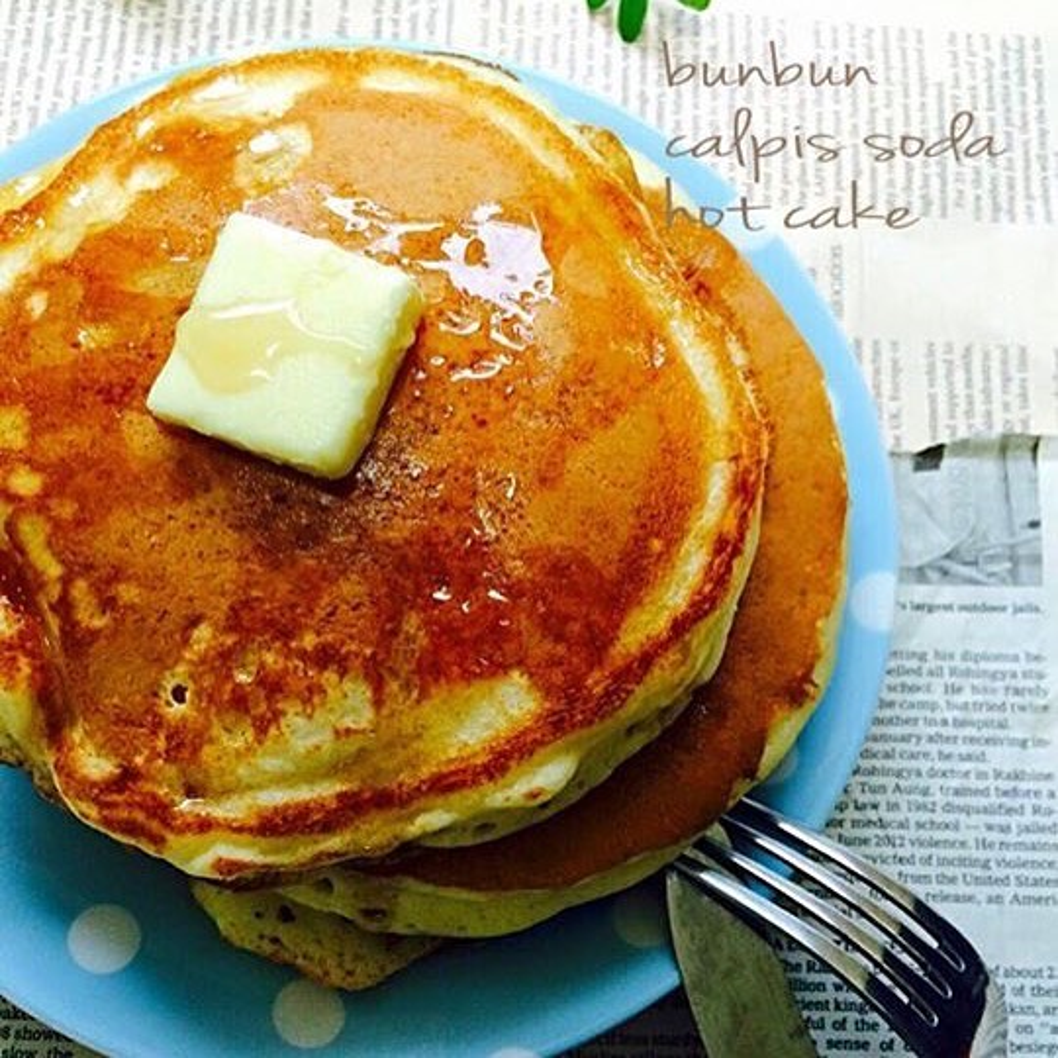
depth from camera for the pat of butter
I need it in millimeters. Answer: 348
What's the depth of the fork tines in this frame? I need it in millimeters. Answer: 375
For this image, determine the depth of the point at [884, 755]. I need it in millimeters. Answer: 427
What's the camera's distance to the pancake seen at [720, 708]? I need it in millimeters. Answer: 377
